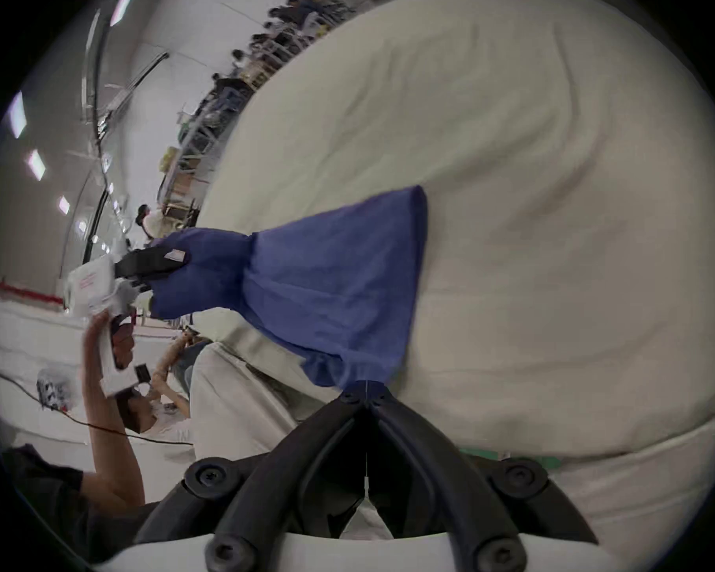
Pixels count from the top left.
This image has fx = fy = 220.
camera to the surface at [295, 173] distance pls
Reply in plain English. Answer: It's roughly 37.4cm from the lens.
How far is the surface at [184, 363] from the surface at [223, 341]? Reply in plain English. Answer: It's about 70.9cm.
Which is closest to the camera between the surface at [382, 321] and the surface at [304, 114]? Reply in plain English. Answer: The surface at [382, 321], I think.
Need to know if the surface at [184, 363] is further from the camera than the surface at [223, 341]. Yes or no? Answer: Yes.
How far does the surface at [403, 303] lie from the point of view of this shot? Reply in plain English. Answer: That's 21.1cm.
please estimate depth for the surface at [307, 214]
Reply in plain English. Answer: About 32.7cm from the camera.
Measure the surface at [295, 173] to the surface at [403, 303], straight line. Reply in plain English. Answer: 32.2cm
